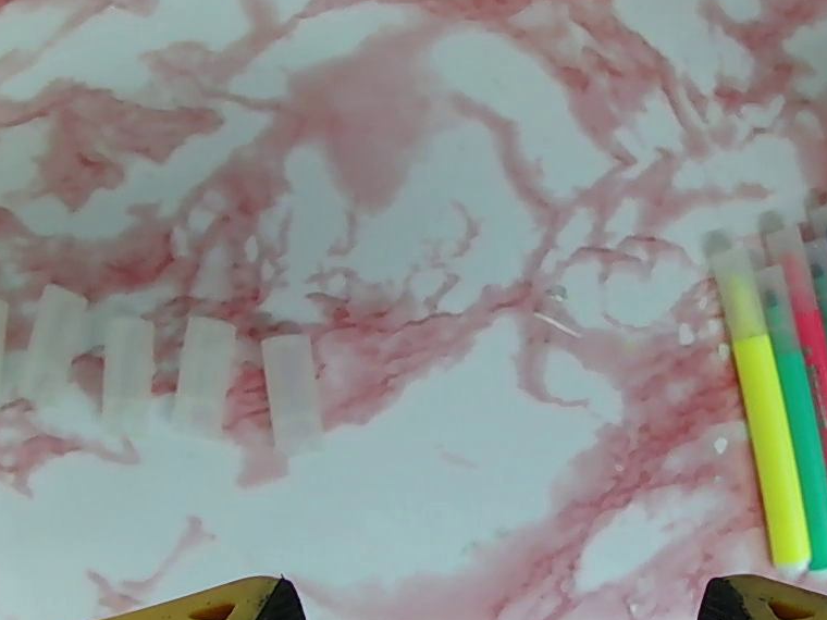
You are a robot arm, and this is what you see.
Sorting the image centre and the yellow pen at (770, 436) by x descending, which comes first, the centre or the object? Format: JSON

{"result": "the object"}

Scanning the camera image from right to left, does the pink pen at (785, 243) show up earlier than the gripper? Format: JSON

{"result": "yes"}

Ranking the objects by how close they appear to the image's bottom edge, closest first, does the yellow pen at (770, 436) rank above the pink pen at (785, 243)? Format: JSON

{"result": "yes"}

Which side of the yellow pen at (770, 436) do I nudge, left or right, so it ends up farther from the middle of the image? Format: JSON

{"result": "left"}

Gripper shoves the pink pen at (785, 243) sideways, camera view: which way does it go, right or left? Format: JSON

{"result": "right"}

